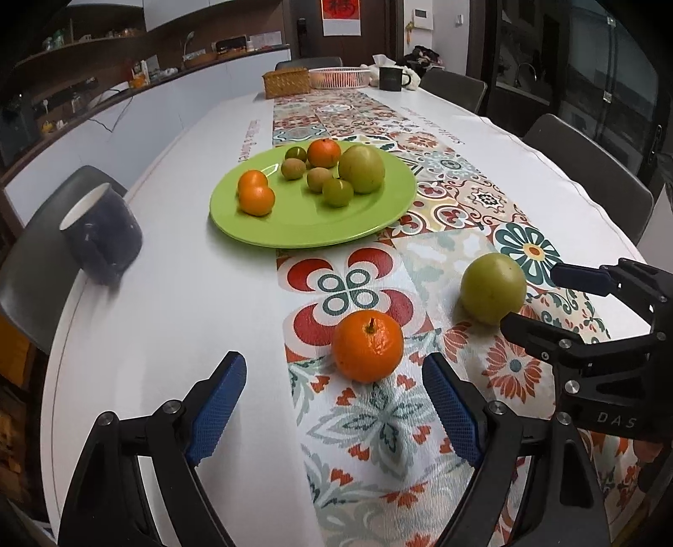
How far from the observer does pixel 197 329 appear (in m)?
0.171

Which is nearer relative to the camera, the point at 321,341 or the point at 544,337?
the point at 544,337

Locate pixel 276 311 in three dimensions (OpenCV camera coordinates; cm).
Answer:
(-4.0, 1.8, 17.8)

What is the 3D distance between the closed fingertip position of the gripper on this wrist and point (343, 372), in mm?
14

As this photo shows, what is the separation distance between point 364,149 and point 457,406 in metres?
0.233

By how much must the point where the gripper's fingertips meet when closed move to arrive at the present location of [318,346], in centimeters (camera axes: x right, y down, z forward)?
(-1.0, 0.4, 3.0)

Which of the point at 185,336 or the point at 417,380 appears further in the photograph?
the point at 185,336

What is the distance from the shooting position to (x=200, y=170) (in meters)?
0.349

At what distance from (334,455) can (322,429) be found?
1.6 centimetres

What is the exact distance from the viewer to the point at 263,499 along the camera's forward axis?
10.2cm

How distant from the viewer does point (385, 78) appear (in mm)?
684

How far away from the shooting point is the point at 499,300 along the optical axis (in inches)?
5.35

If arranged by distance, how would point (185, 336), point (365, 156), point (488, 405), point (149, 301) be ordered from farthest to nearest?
1. point (365, 156)
2. point (149, 301)
3. point (185, 336)
4. point (488, 405)

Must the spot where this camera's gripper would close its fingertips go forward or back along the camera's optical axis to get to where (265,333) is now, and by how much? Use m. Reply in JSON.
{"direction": "forward", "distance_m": 0.037}

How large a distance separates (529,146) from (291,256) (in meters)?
0.619

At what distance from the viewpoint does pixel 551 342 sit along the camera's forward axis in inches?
3.62

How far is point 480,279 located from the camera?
0.143 m

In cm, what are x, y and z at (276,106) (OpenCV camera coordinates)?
(-16.1, -50.9, 59.4)

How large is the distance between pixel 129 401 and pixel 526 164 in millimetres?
642

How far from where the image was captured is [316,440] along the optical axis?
0.125 meters

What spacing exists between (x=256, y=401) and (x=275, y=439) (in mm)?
26

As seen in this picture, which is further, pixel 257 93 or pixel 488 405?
pixel 257 93

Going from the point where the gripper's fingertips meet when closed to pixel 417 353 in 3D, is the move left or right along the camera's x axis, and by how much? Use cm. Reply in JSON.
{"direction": "right", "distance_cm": 5.3}

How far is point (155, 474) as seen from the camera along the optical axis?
0.103m

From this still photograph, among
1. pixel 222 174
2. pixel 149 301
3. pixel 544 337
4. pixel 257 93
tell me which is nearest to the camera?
pixel 544 337

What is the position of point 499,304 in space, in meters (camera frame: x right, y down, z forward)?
(0.103, 0.012, 0.137)

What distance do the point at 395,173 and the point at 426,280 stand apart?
5.41 inches
